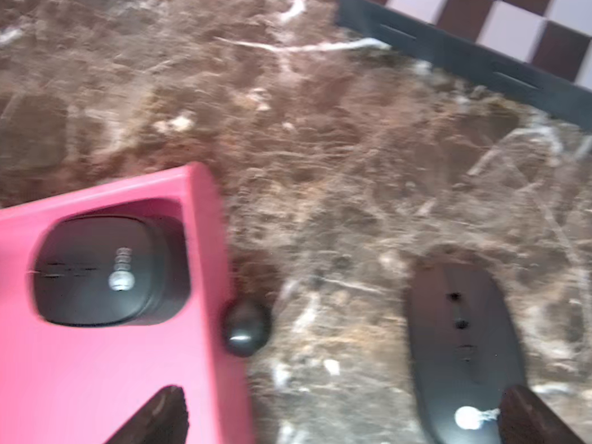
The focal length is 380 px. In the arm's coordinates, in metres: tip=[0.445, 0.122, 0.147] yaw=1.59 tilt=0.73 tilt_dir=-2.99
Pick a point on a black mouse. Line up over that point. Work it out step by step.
Black mouse: pixel (462, 336)
Where the gripper would land: (367, 342)
Offset right in the picture ≈ 0.050 m
Offset up in the picture ≈ 0.006 m
Picture right, in the arm's axes = (cos(yaw), sin(yaw)) = (cos(1.59), sin(1.59)) = (-0.019, 1.000)
Picture up, in the arm's axes = (-sin(yaw), cos(yaw)) = (-1.000, -0.019)
Move = offset right × picture right + offset up × picture up = 0.050 × (-0.019, 1.000) + 0.006 × (-1.000, -0.019) = (-0.007, 0.050) m
New position = tip + move = (0.445, 0.122) + (-0.007, 0.050) = (0.438, 0.172) m
Length of the move = √((-0.007)² + 0.050²) = 0.050 m
Lined up before the move (within 0.02 m)? 0.050 ≥ 0.02, so no
